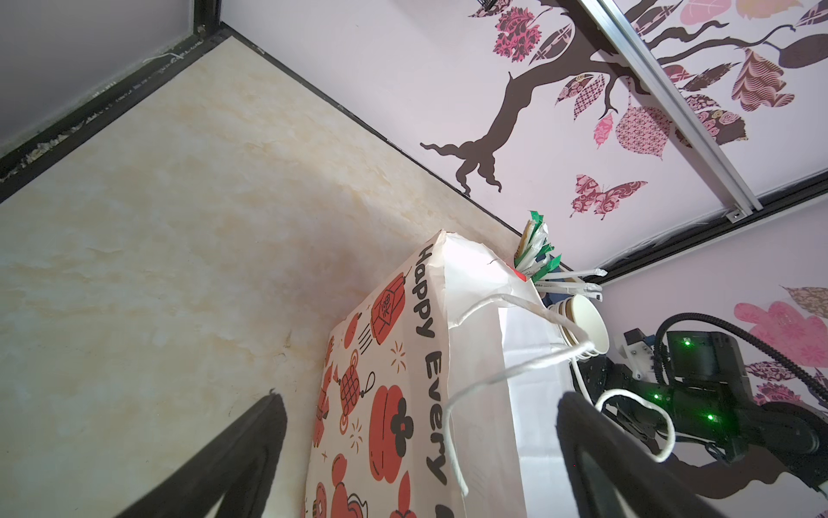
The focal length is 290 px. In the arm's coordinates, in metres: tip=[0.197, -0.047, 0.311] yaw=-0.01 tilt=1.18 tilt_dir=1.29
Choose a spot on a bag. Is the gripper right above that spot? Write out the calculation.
Bag: at (394, 404)
Going straight down, the gripper lands at: (257, 454)
Error right in the image ≈ 0.053 m
Error up in the image ≈ 0.023 m
Image right, in the arm's axes = (cos(yaw), sin(yaw)) = (cos(-0.01), sin(-0.01)) = (1.000, -0.010)
Image up, in the arm's axes = (-sin(yaw), cos(yaw)) = (0.010, 1.000)
Move = error right * image right + error up * image up = 0.053 * (1.000, -0.010) + 0.023 * (0.010, 1.000) = (0.053, 0.022) m
Target = tip + move = (0.197, -0.047) + (0.053, 0.022) = (0.250, -0.025) m
Distance to move = sqrt(0.053^2 + 0.022^2) = 0.057 m
Lined up (within 0.02 m)? 0.057 >= 0.02, so no
